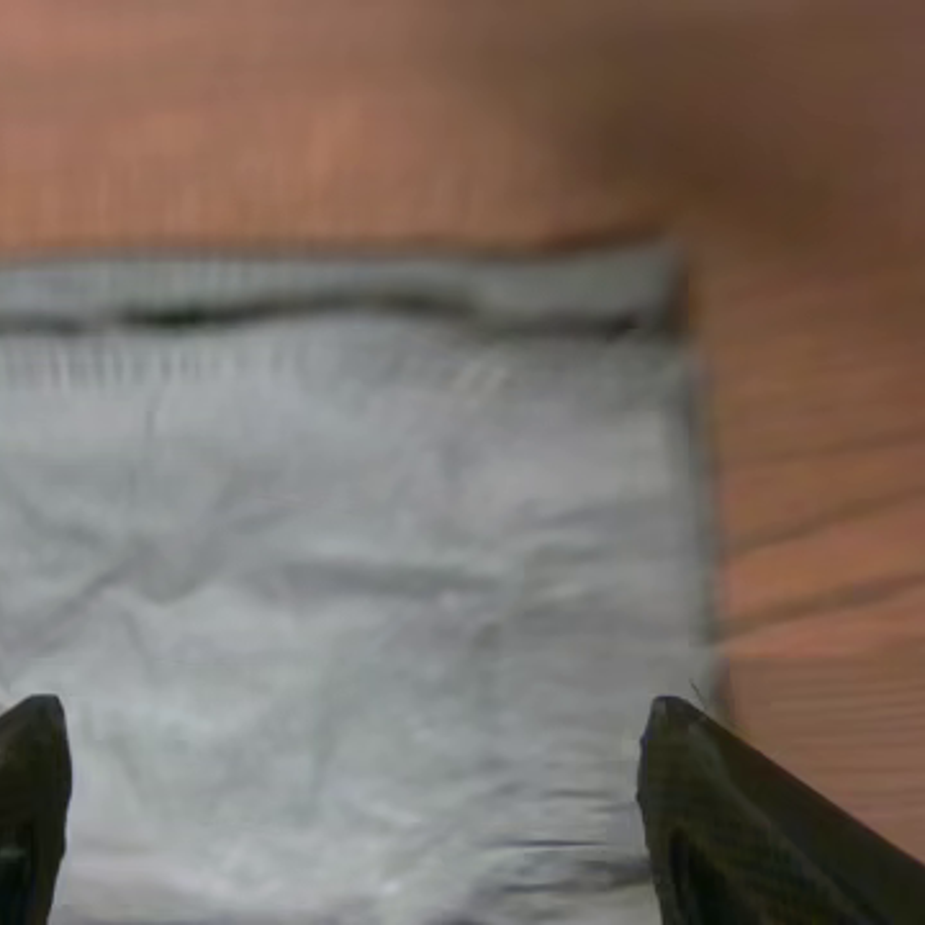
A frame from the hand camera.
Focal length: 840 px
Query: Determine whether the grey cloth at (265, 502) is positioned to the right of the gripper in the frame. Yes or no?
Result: No
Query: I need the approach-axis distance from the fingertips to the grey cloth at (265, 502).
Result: 7.0 in
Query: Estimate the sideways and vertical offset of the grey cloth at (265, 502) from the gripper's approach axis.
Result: Left: 1.2 in; down: 2.3 in
